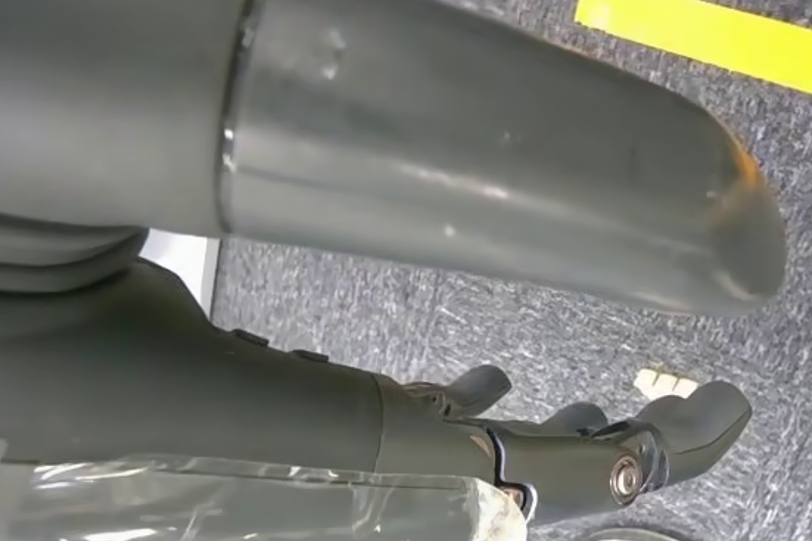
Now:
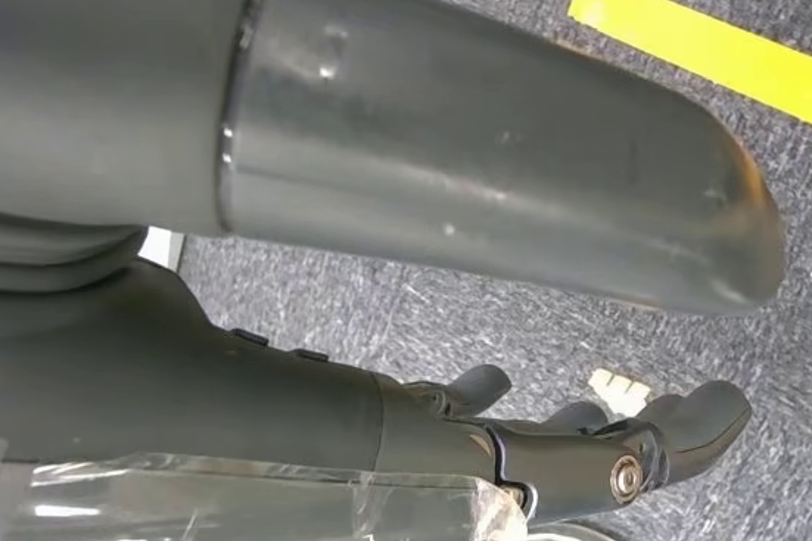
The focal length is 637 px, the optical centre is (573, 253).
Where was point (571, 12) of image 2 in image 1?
[577, 17]
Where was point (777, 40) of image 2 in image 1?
[788, 20]
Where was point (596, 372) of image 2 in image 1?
[640, 373]
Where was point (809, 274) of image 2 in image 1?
out of view
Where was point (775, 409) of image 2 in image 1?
out of view
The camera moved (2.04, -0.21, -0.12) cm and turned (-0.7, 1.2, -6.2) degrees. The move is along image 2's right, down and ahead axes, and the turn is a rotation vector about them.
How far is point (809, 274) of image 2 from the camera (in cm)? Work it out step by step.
In image 1: out of view, so can't triangulate
Estimated depth ≈ 62.8 cm
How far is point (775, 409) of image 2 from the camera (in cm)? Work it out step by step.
In image 1: out of view, so can't triangulate
Estimated depth ≈ 66.3 cm
